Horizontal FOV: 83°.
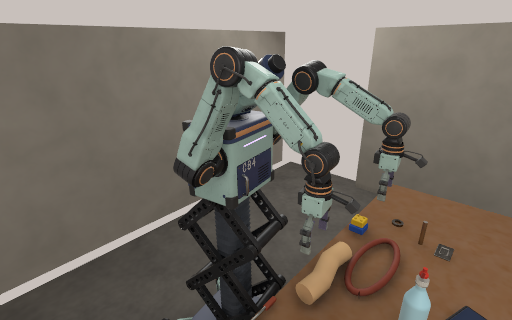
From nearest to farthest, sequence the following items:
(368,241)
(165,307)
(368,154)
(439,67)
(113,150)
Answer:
(368,241) → (165,307) → (113,150) → (439,67) → (368,154)

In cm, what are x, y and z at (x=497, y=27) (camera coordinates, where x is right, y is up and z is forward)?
(178.1, 97.7, 213.7)

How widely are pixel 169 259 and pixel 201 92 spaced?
4.935 feet

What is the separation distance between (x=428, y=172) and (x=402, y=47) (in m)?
1.177

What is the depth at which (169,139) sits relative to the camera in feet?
8.557

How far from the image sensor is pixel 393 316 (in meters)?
0.830

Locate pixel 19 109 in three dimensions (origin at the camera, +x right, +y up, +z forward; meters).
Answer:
(-1.441, 0.308, 1.765)

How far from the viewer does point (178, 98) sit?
257.5 centimetres

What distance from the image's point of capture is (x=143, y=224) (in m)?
2.620

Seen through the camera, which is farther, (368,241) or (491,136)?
(491,136)

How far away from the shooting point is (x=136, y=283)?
200.1 centimetres

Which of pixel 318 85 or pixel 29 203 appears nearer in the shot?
pixel 318 85

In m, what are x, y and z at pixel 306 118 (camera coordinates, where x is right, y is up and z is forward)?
(0.117, 0.096, 0.674)

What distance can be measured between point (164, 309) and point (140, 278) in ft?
1.170

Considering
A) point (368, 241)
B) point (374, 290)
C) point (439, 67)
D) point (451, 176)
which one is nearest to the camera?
point (374, 290)

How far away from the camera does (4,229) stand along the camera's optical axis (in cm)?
185.5

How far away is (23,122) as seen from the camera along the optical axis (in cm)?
179.5

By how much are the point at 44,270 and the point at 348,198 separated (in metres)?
2.710

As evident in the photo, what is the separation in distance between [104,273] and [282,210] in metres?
1.586

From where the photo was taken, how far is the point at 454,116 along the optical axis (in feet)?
8.114

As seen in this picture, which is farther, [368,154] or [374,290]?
[368,154]

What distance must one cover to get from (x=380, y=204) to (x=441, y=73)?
1.708 m

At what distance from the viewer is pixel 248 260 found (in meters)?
1.038
